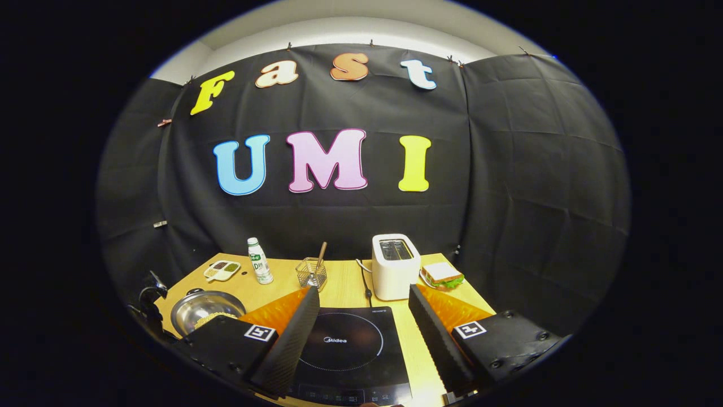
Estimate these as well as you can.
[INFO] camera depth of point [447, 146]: 85.0 cm
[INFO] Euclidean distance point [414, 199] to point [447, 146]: 38.9 cm
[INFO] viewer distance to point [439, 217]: 92.7 cm
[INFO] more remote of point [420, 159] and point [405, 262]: Point [420, 159]
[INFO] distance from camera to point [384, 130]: 80.9 cm
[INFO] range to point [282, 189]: 81.9 cm
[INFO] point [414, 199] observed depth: 89.4 cm
